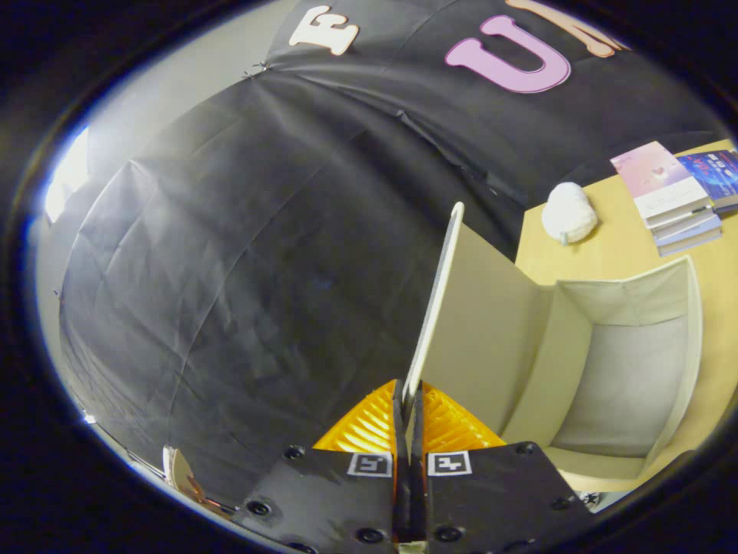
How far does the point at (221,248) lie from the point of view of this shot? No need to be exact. I'd say 49 centimetres.
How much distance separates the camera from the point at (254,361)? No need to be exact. Estimated at 47 centimetres.
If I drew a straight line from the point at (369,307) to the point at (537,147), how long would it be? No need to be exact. About 75 centimetres, straight-line.
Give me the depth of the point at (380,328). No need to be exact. Estimated at 57 centimetres.
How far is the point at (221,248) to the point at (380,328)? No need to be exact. approx 42 centimetres
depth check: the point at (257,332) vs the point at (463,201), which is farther The point at (463,201) is farther.
